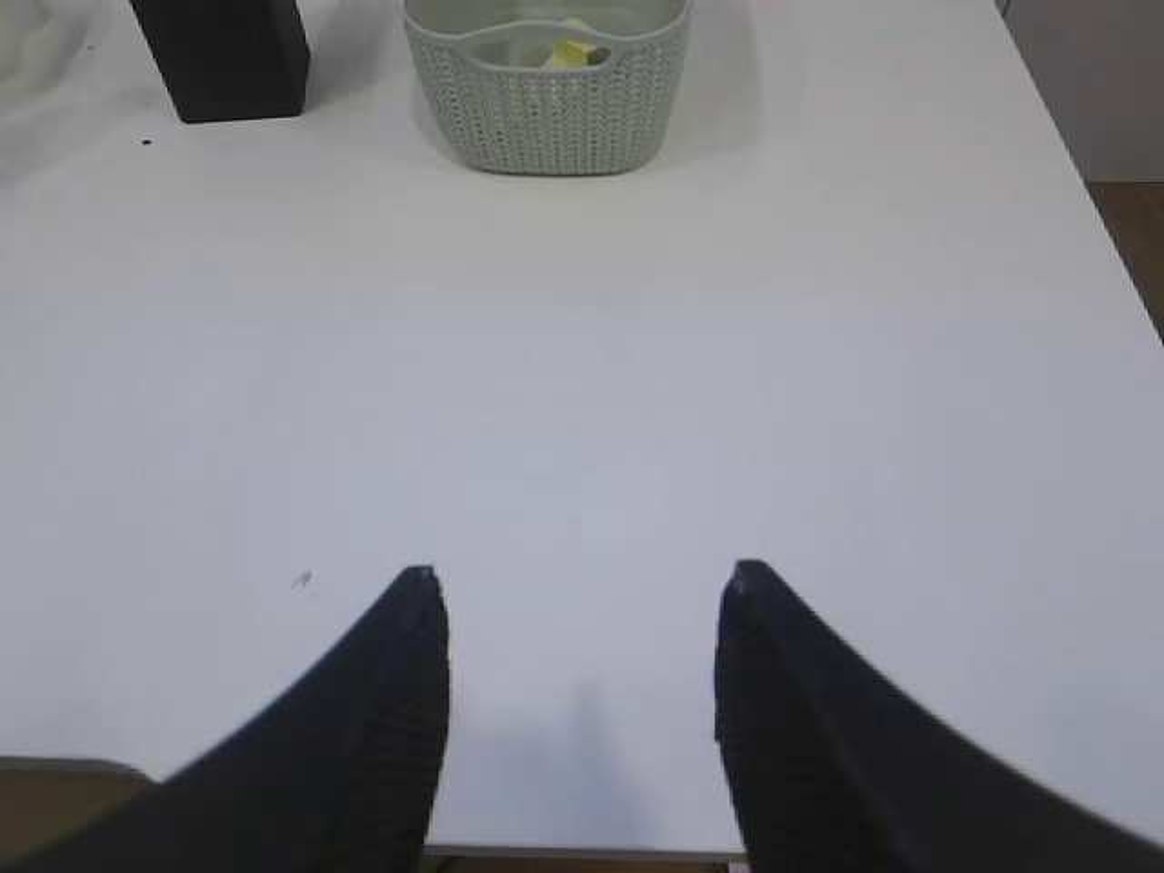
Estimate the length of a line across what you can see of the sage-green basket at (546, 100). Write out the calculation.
Physical size ≈ 13.7 cm
Edge pixels: (422, 89), (677, 89)
Apparent size = 677 − 422 = 255 px
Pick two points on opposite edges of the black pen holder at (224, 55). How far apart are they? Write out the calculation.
Physical size ≈ 8.9 cm
Edge pixels: (157, 62), (310, 62)
Apparent size = 310 − 157 = 153 px
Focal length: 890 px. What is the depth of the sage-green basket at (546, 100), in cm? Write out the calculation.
Distance from the camera = focal length × physical size / apparent size = 890 × 13.7 / 255 = 47.8 cm
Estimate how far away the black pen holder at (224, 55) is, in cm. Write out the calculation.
Distance from the camera = focal length × physical size / apparent size = 890 × 8.9 / 153 = 51.8 cm
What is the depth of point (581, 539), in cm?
37.4
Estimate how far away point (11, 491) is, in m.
0.394
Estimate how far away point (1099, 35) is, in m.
1.359
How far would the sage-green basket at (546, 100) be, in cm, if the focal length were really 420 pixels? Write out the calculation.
Distance from the camera = focal length × physical size / apparent size = 420 × 13.7 / 255 = 22.6 cm
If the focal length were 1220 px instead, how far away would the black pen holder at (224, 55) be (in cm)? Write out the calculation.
Distance from the camera = focal length × physical size / apparent size = 1220 × 8.9 / 153 = 71.0 cm
